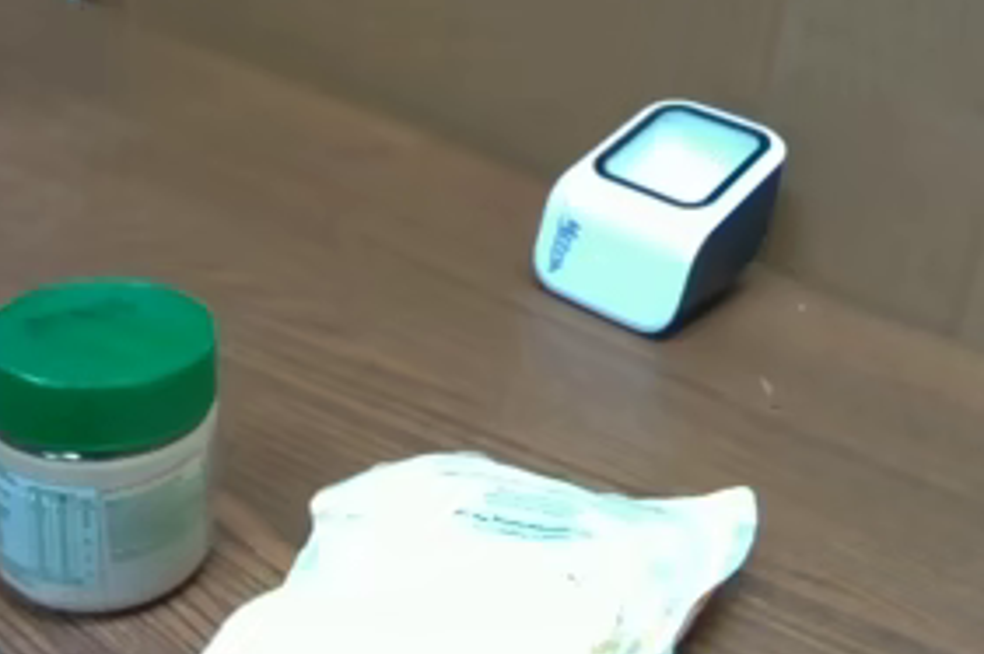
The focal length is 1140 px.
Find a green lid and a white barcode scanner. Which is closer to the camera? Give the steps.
Green lid: pixel (96, 351), depth ≈ 32.6 cm
White barcode scanner: pixel (663, 201), depth ≈ 57.5 cm
Depths: 32.6 < 57.5
Closer to the camera: green lid
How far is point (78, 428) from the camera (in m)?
0.313
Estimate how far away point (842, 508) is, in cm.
46.5
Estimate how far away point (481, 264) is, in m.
0.623
